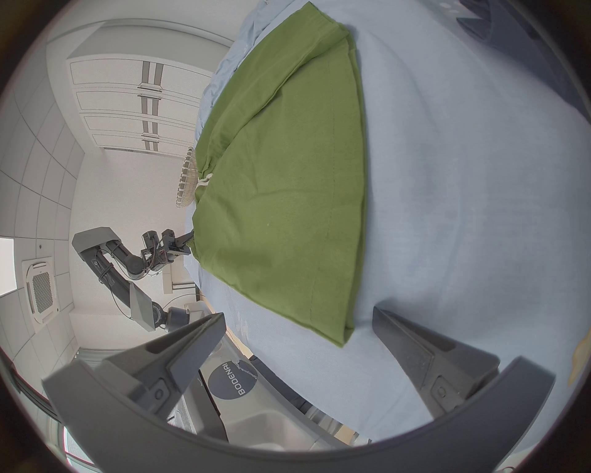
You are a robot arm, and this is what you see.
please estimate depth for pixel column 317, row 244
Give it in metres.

roughly 0.108 m

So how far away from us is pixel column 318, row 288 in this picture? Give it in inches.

roughly 4.0 in

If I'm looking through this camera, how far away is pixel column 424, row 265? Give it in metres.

roughly 0.060 m

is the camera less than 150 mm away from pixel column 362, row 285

yes

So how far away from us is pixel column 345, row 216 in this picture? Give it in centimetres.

roughly 9.2 cm

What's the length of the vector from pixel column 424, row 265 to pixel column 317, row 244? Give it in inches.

roughly 2.6 in

